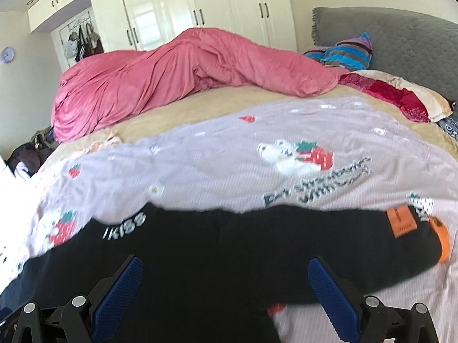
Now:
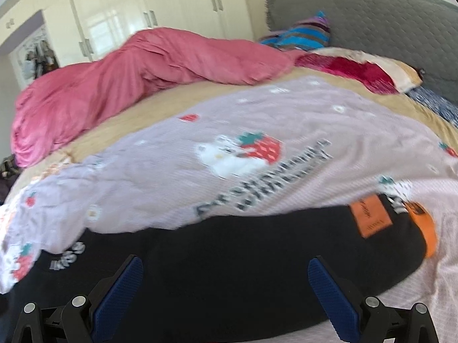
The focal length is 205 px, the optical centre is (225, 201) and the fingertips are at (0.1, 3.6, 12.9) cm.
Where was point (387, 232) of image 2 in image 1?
[413, 234]
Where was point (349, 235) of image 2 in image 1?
[384, 233]
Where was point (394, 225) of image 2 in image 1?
[418, 229]
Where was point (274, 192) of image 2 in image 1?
[327, 193]
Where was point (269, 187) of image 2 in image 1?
[324, 188]
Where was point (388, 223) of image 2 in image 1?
[414, 227]
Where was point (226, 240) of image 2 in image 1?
[292, 224]
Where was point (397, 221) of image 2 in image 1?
[421, 226]
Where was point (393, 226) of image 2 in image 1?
[418, 230]
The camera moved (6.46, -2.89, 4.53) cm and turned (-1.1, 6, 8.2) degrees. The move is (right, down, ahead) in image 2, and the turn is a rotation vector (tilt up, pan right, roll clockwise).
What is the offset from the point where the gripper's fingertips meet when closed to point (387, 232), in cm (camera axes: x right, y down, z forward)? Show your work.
Same point in image 1: (413, 234)
Lens distortion: too large to triangulate
Depth by eye ~ 18.0 cm
Right of the camera ~ 18.7 cm
Down from the camera ~ 3.6 cm
Offset = (right, down, depth) - fingertips = (18.7, 3.6, 18.0) - (0.1, 3.6, 12.9) = (18.6, 0.0, 5.1) cm
Would closing now pinch that exact spot? no
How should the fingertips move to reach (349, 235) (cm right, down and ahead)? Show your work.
Same point in image 1: (384, 233)
Lens distortion: too large to triangulate
Depth by eye ~ 20.1 cm
Right of the camera ~ 14.2 cm
Down from the camera ~ 4.0 cm
Offset = (right, down, depth) - fingertips = (14.2, 4.0, 20.1) - (0.1, 3.6, 12.9) = (14.1, 0.4, 7.2) cm
Would closing now pinch that exact spot? no
